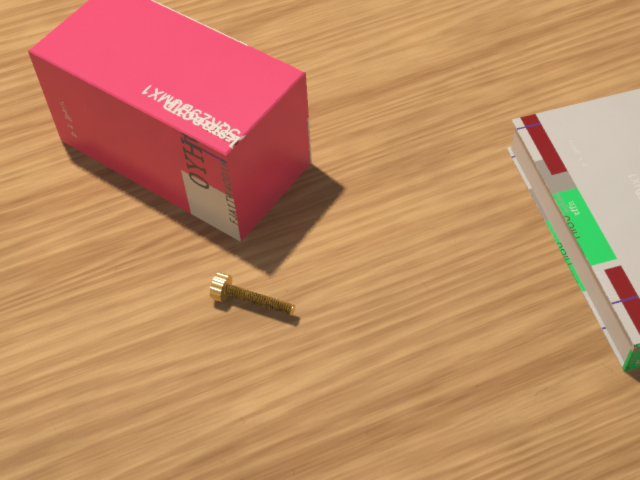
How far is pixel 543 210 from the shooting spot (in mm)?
534

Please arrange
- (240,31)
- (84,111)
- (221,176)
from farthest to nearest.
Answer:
(240,31), (84,111), (221,176)

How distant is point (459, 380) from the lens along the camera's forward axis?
0.478 meters

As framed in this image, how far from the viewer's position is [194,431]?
467mm

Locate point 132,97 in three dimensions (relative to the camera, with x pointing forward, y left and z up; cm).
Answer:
(49.6, 9.3, 7.1)

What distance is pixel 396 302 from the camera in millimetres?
504

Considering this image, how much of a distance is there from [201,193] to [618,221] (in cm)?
21.2

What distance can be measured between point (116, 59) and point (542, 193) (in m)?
0.233

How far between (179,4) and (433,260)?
0.829 feet

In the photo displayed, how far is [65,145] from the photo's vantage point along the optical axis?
0.575 meters

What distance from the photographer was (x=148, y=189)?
0.552m

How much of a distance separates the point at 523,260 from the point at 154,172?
20.0 cm

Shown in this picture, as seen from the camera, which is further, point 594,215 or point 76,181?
point 76,181

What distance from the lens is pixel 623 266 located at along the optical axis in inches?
19.03

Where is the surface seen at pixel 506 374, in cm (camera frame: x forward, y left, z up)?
(47.9, -8.9, -6.4)

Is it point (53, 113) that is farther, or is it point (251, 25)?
point (251, 25)

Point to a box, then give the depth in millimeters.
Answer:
[177,108], 490 millimeters

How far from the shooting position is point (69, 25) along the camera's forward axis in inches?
20.80
